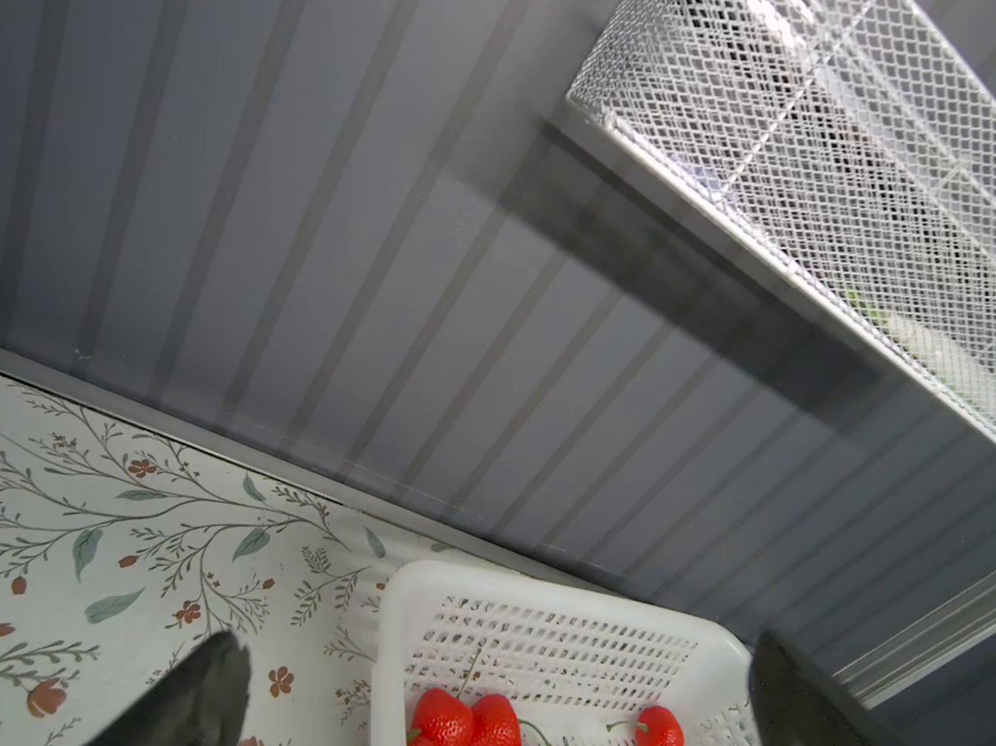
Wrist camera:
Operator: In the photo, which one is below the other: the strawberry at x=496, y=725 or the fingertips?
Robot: In the photo, the strawberry at x=496, y=725 is below the fingertips.
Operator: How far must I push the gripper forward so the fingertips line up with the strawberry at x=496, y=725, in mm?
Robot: 144mm or so.
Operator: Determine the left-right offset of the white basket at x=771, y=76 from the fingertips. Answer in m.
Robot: My estimate is 0.164m to the right.
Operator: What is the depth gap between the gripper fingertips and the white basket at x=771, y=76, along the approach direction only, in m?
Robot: 0.283m in the pointing direction.
